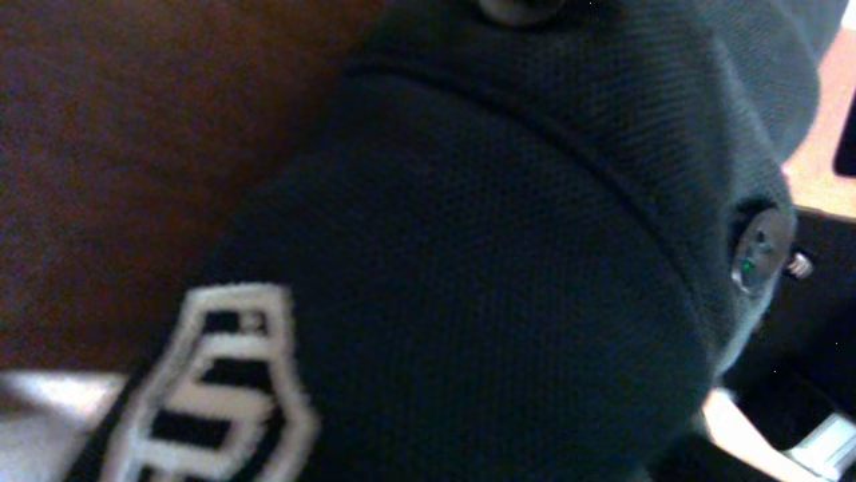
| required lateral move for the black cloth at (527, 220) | right |
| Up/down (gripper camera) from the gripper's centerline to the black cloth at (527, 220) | up |
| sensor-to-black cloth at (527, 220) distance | 0.06 m |
